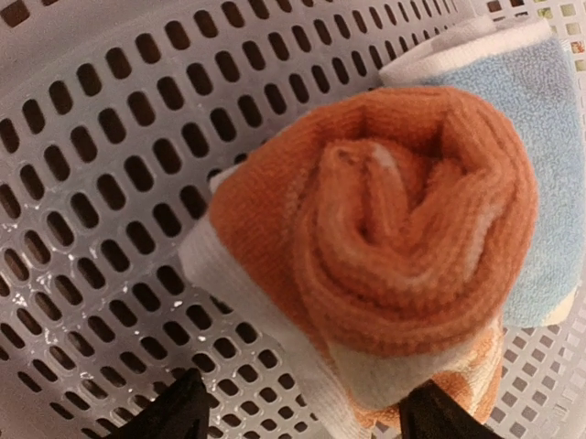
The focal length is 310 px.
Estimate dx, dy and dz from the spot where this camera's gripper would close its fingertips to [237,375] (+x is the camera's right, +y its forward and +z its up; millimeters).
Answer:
(-25, 12, -2)

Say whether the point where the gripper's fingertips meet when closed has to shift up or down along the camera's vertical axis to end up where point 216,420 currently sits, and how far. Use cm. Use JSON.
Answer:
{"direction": "down", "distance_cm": 2.3}

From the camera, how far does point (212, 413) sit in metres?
0.102

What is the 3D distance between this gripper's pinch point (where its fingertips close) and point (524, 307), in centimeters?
9.8

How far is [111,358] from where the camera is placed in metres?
0.081

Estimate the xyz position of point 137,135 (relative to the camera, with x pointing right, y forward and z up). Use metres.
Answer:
(-0.045, 0.075, 0.026)

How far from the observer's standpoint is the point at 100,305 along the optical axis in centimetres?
7.8

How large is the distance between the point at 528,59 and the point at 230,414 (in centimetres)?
16.7

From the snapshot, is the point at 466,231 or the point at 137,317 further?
the point at 137,317

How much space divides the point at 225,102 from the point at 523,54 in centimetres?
9.5

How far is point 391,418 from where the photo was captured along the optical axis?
0.092 m

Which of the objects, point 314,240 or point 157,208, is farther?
point 157,208

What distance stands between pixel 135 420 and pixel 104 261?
0.148 ft

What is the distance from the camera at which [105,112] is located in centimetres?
7.0

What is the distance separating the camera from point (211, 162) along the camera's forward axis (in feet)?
0.286

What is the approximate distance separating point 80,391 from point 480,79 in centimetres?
16.5

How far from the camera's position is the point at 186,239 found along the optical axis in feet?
0.264

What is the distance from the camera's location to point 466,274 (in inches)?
2.24

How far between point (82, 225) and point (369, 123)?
0.266 ft

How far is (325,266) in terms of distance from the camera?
0.062 m

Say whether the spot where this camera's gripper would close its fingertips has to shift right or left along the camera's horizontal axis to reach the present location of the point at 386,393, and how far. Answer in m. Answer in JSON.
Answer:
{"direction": "right", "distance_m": 0.020}

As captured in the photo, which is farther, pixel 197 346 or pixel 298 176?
pixel 197 346

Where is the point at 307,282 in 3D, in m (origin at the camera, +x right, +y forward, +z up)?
(0.001, 0.064, -0.011)

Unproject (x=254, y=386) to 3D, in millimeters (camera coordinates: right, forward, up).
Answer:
(-18, 109, -61)
